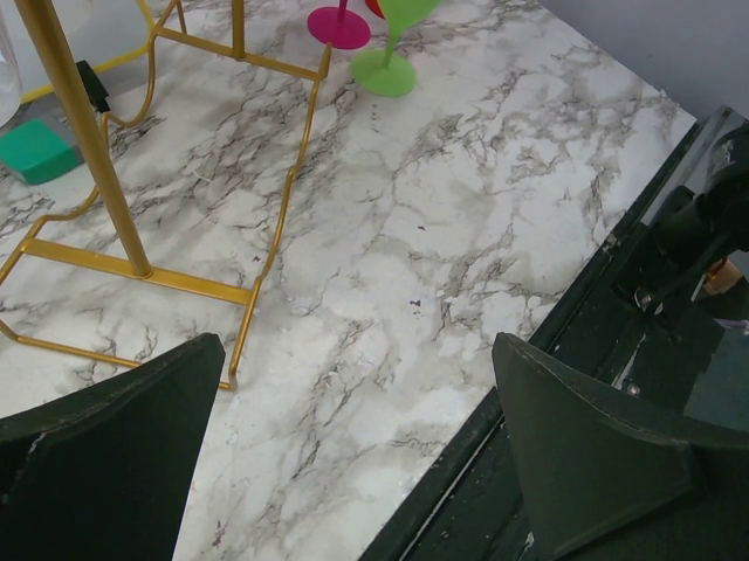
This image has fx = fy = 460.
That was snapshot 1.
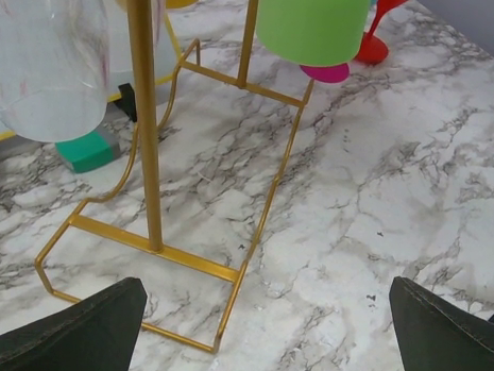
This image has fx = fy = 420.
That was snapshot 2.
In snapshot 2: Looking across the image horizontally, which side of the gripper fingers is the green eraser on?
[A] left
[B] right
A
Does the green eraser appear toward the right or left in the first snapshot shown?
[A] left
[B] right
A
